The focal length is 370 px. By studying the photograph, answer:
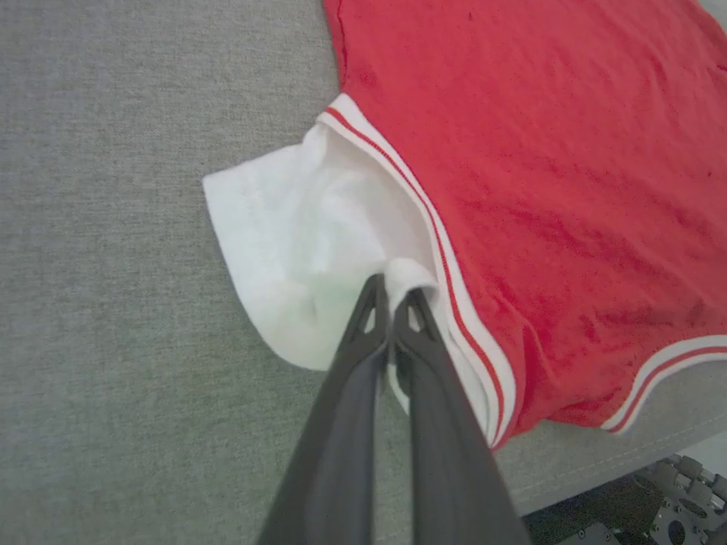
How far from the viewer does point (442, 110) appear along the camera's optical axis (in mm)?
175

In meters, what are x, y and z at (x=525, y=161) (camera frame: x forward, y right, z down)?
(0.179, 0.081, -0.056)

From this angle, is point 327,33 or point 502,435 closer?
point 502,435

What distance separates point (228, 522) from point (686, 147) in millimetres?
308

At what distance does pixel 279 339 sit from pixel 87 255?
7.2 centimetres

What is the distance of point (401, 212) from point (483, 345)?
0.062 meters

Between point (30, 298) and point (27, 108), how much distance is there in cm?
7.1

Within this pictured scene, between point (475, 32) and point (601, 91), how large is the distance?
3.25 inches

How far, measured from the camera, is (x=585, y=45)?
8.30 inches

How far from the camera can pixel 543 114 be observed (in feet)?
0.624

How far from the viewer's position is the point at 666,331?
0.617 ft

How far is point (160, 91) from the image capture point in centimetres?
14.6

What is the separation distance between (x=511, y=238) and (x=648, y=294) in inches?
3.29

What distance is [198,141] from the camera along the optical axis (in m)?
0.145

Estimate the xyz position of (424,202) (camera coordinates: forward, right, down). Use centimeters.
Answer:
(14.8, 2.5, -2.9)

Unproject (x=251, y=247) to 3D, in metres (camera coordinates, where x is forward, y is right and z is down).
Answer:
(0.141, -0.042, -0.010)

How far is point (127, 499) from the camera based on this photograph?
0.123 metres

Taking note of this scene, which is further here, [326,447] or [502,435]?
[502,435]

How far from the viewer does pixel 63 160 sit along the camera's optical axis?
0.133 metres

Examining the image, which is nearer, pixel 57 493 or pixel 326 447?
pixel 326 447

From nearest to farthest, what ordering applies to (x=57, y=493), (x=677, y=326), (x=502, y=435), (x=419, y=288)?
(x=419, y=288), (x=57, y=493), (x=502, y=435), (x=677, y=326)

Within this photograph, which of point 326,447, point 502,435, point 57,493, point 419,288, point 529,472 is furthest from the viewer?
point 529,472

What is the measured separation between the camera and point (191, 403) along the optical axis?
0.131 m
